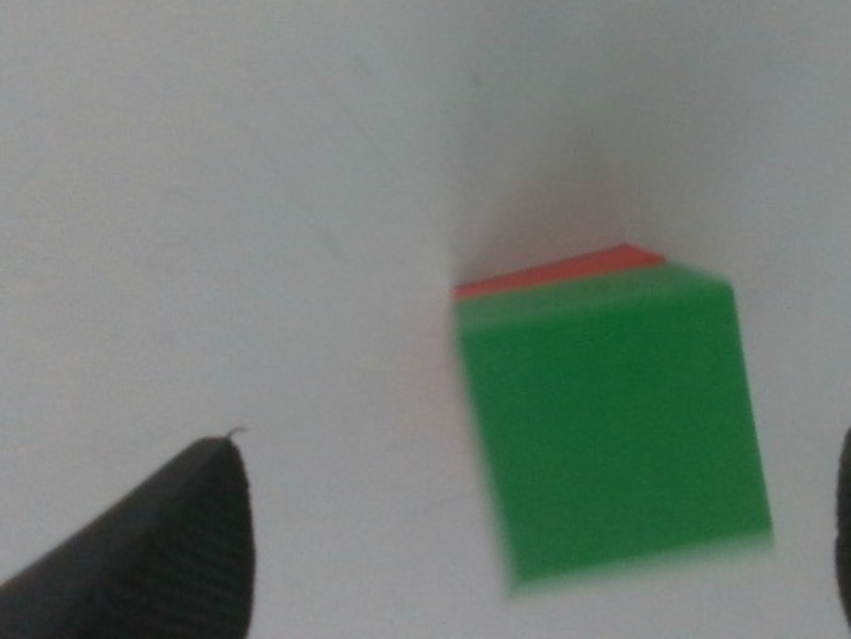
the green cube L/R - Right
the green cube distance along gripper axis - 5.2 cm
